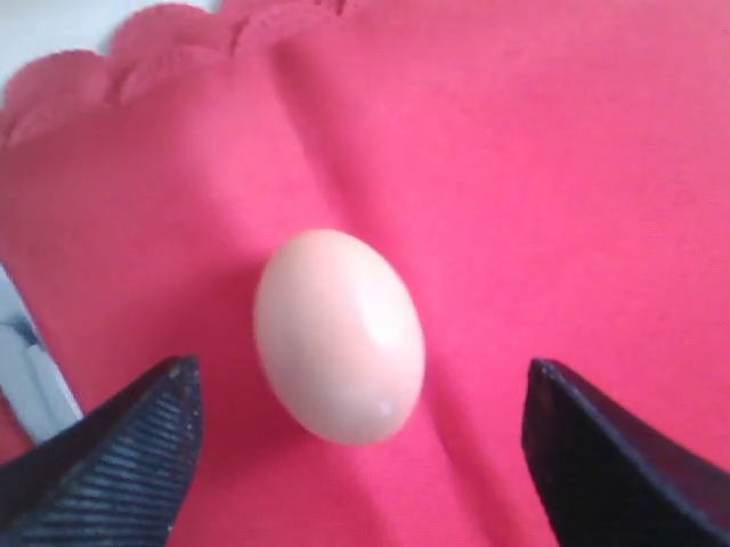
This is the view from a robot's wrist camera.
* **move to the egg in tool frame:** left by 0.7 centimetres, up by 0.7 centimetres, forward by 1.6 centimetres
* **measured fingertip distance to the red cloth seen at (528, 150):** 10.3 centimetres
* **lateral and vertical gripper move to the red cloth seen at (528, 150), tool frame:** right by 5.2 centimetres, up by 3.7 centimetres
